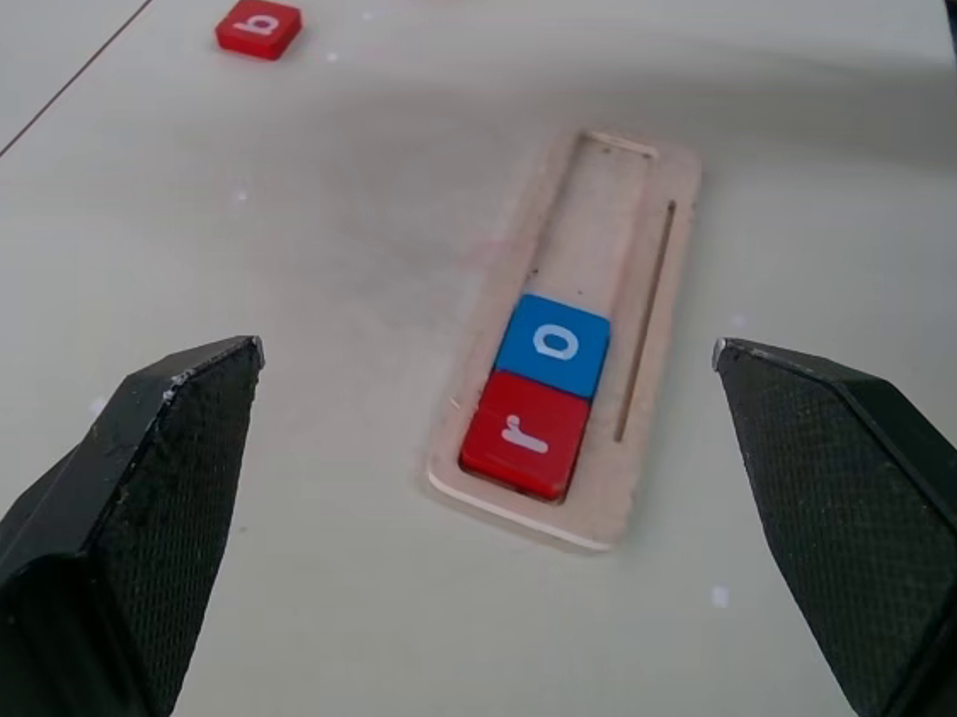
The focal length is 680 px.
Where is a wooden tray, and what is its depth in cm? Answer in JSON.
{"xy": [601, 230], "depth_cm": 25.0}
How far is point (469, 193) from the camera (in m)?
0.26
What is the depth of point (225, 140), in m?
0.27
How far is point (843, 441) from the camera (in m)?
0.07
